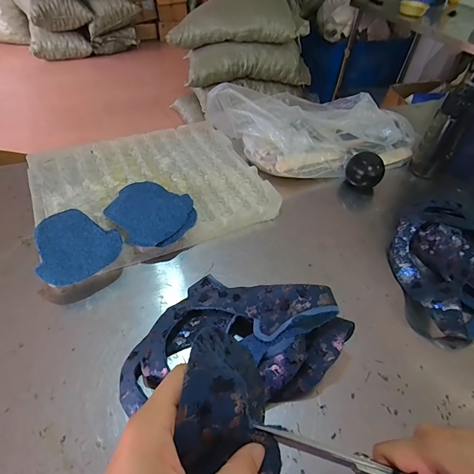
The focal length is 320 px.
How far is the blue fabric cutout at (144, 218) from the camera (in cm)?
60.0
